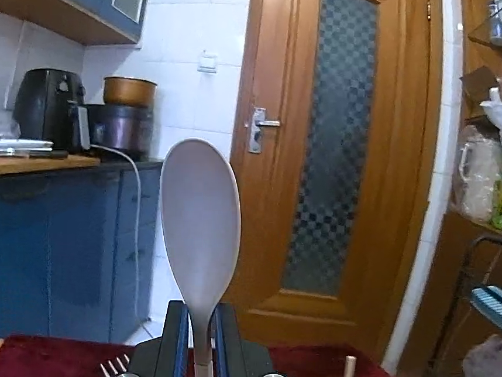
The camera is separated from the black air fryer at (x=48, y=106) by one thousand thirty-nine millimetres.
